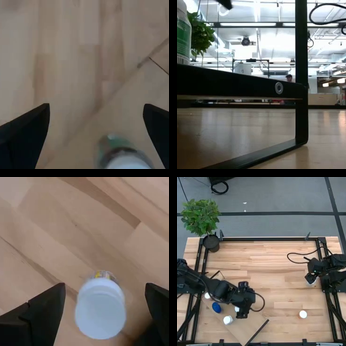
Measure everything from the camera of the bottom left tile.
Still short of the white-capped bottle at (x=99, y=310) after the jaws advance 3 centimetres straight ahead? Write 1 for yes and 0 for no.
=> 0
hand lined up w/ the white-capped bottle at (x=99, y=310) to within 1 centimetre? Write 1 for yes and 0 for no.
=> 0
